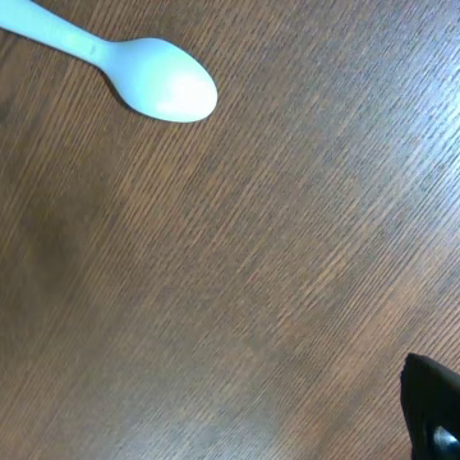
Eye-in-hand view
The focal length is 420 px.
Which of the two gets the smaller horizontal pixel coordinate, the white spoon located at column 162, row 82 or the white handle located at column 72, row 42?
=> The white handle.
If a text caption were centered exactly between the white handle located at column 72, row 42 and the white spoon located at column 162, row 82, on which side of the caption would the white handle located at column 72, row 42 be: left or right?
=> Left.
